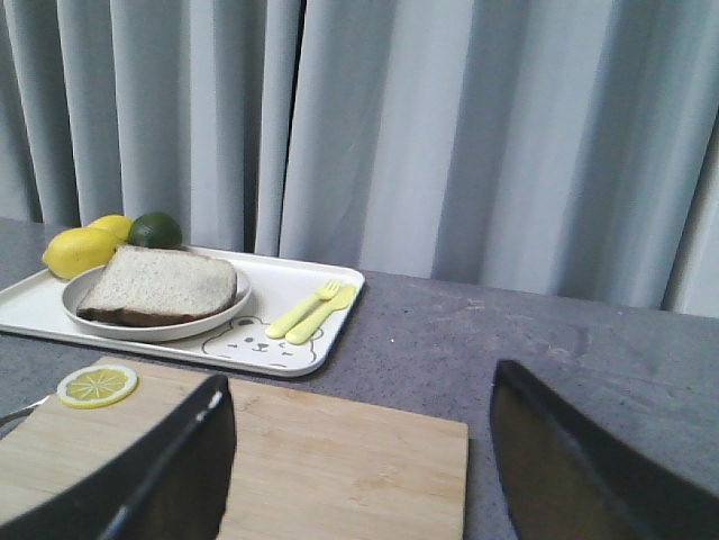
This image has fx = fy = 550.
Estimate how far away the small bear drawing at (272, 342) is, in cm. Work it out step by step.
Real size ≈ 10.2 cm
Opposite edges: (219, 333), (313, 349)
Size in the image = sqrt((313 - 219)^2 + (349 - 333)^2) = 95 px
Depth = focal length * real size / size in the image = 550 * 10.2 / 95 = 59.1 cm
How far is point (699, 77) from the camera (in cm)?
64.5
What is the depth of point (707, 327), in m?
0.679
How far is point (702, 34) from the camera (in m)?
0.633
